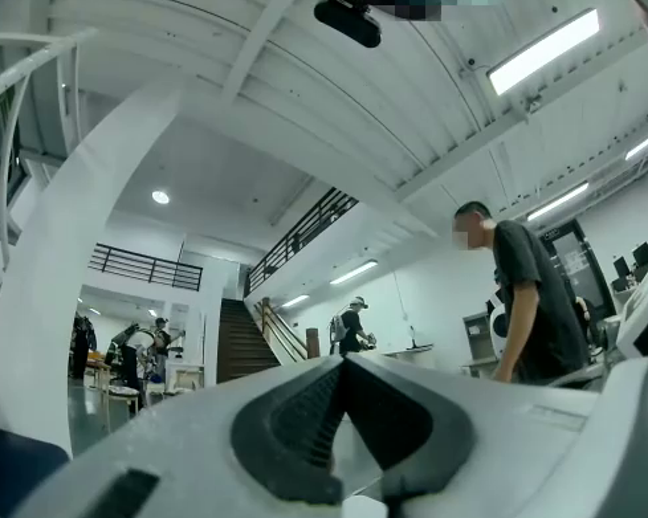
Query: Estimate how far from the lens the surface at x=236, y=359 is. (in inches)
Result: 117.5 in.
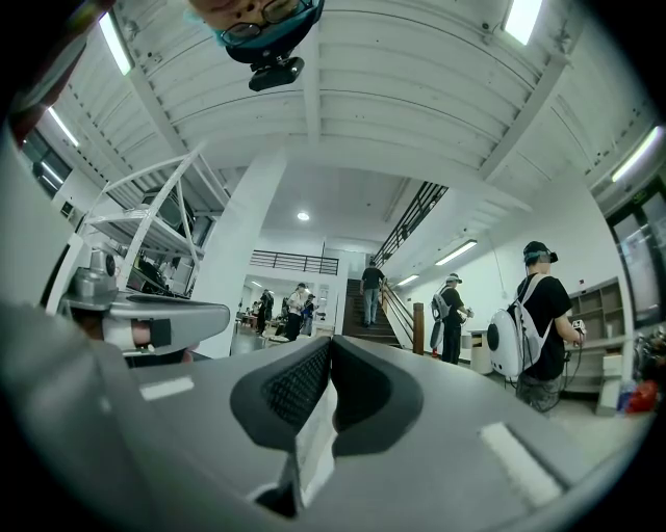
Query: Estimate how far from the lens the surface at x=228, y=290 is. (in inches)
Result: 35.0 in.
